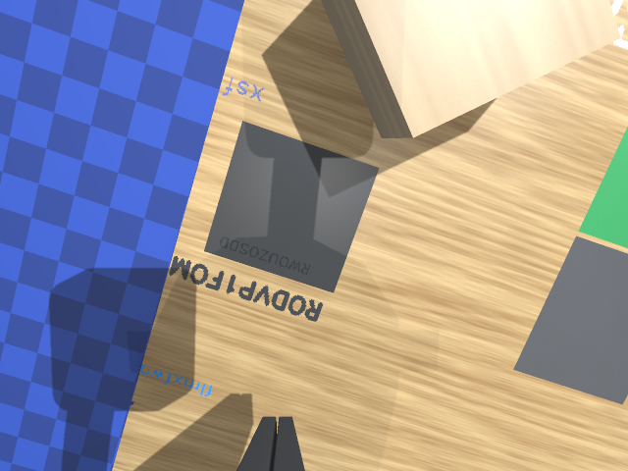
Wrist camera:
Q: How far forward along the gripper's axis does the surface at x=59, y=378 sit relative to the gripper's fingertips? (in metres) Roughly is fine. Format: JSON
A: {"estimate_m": 0.05}
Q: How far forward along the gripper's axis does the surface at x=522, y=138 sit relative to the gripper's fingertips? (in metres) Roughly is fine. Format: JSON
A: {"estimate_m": 0.05}
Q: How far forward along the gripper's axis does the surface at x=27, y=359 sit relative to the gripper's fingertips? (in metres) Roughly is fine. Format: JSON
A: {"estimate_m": 0.05}
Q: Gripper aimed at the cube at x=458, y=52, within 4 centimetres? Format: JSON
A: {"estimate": false}
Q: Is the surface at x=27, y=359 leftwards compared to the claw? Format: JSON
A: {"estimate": true}
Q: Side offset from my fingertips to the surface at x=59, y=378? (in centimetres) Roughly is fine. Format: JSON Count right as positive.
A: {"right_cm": -8}
